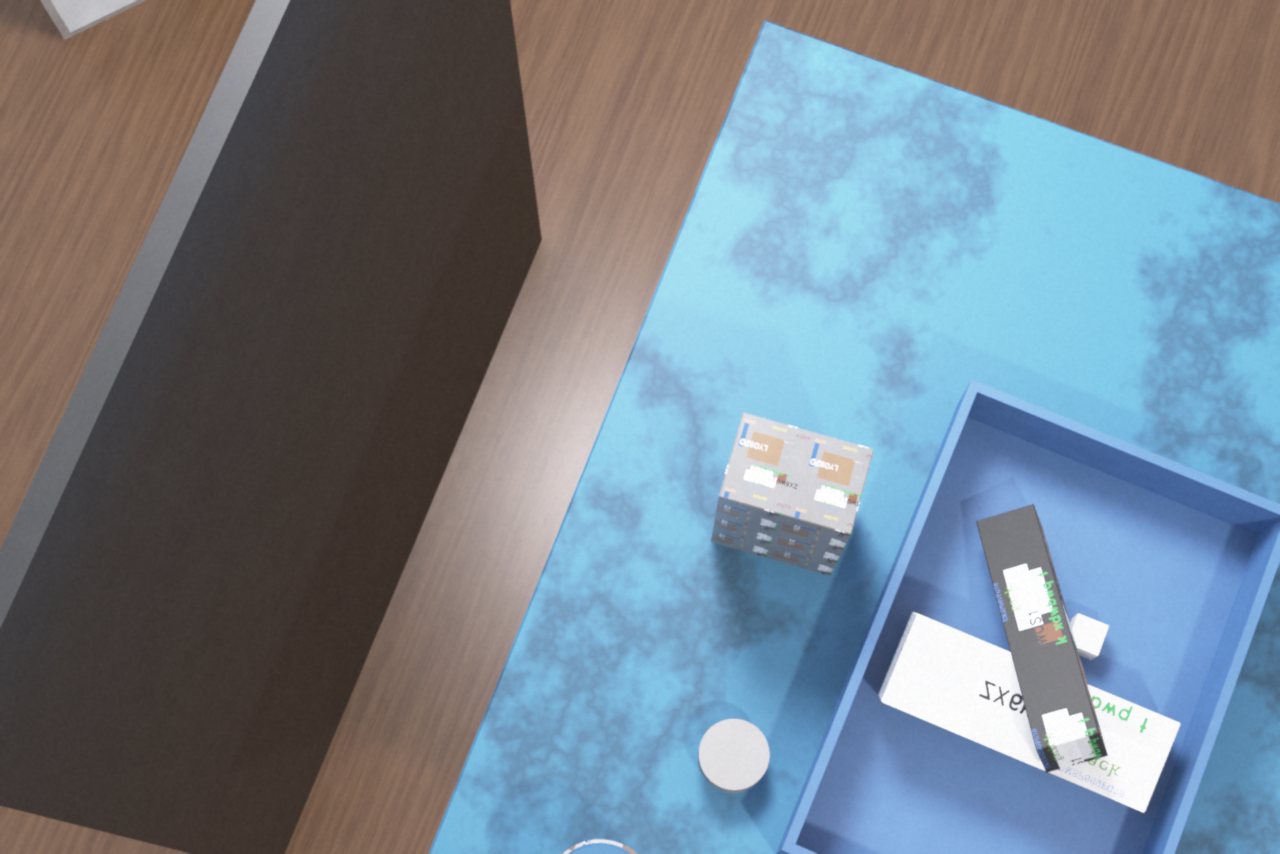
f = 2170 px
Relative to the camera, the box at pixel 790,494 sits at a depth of 1.5 m.
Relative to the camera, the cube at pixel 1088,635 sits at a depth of 1.6 m.
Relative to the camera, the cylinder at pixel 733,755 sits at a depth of 1.6 m.
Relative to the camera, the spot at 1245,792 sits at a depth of 1.6 m.
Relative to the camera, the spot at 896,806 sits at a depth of 1.6 m.
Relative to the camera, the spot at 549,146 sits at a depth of 2.7 m.
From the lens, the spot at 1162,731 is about 1.6 m away.
